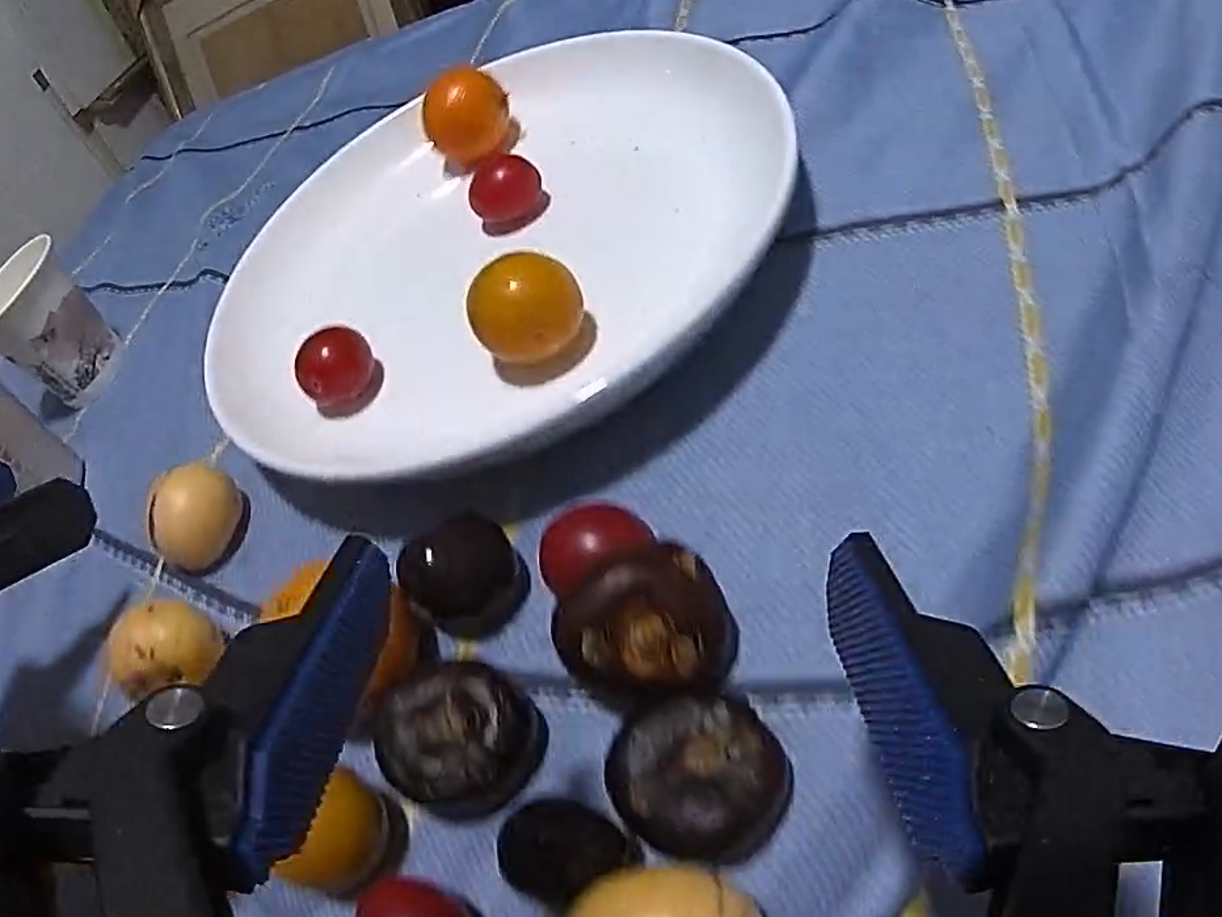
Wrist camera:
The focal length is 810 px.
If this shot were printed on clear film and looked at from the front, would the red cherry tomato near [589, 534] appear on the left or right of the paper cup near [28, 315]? right
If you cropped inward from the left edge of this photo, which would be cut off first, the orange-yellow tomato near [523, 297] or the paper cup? the paper cup
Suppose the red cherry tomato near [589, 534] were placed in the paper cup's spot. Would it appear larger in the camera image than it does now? no
